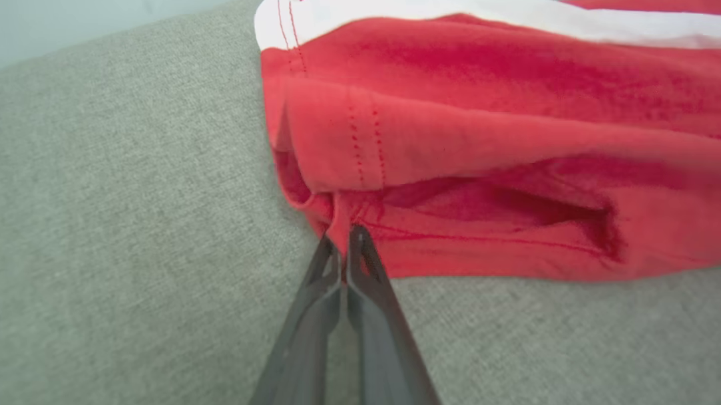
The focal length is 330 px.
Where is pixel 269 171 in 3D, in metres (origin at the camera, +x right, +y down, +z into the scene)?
(-0.031, -0.011, 0.107)

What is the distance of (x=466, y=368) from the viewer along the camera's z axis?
0.082 m

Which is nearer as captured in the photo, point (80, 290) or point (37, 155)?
point (80, 290)

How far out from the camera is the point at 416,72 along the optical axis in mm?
138

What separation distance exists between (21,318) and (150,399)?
4.4 centimetres

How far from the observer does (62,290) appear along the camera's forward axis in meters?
0.081

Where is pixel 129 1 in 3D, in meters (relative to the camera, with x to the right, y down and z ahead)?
(-0.206, -0.180, 0.265)

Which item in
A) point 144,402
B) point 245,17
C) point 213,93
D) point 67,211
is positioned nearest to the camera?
point 144,402

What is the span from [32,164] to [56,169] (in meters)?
0.011

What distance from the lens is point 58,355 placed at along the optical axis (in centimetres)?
7.3

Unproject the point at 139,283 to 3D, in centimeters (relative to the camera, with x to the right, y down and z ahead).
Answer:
(-6.1, 2.3, 8.4)

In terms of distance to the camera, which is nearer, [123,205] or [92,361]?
[92,361]

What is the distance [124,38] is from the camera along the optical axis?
152 millimetres

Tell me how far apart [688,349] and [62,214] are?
189 millimetres

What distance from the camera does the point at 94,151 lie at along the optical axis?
0.352 ft

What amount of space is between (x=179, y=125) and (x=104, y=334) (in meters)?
0.075

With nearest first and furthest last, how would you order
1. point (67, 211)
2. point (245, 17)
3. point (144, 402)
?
point (144, 402) → point (67, 211) → point (245, 17)

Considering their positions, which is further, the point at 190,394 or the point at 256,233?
the point at 256,233

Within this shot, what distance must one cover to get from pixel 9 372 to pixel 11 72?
0.489ft

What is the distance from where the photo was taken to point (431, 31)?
5.26 inches

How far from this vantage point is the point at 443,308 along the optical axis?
0.088m

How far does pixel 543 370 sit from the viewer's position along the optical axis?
83mm

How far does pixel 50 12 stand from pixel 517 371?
1.273 feet
